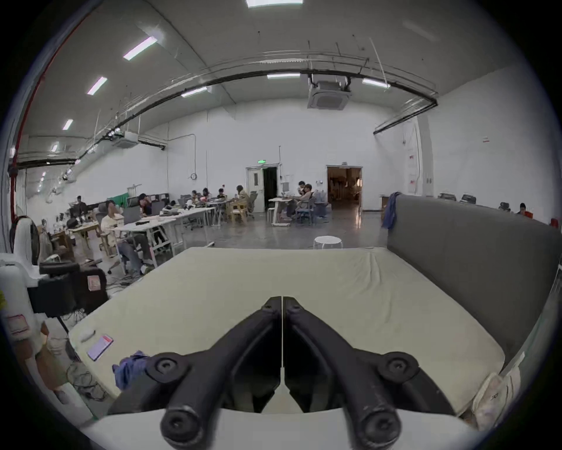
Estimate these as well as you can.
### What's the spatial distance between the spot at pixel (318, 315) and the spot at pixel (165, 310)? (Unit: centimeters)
74.8

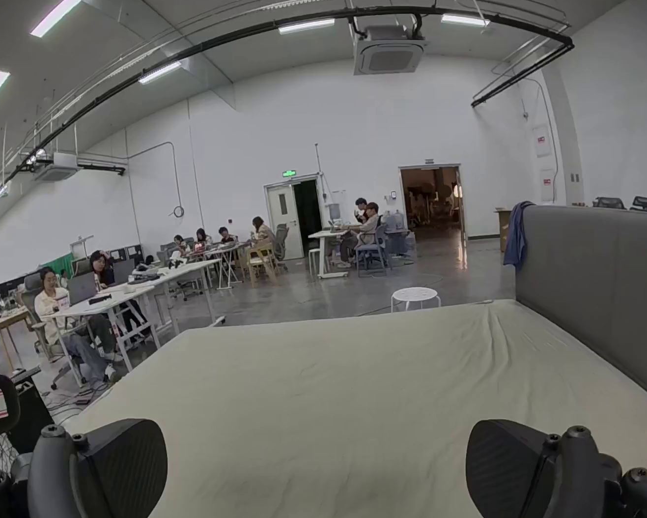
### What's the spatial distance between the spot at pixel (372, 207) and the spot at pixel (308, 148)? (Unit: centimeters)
293.7

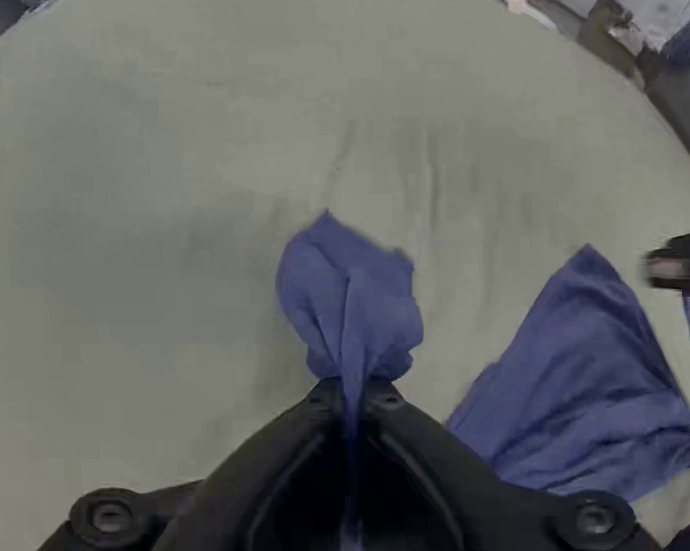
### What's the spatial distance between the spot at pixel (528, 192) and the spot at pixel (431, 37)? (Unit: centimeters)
37.4

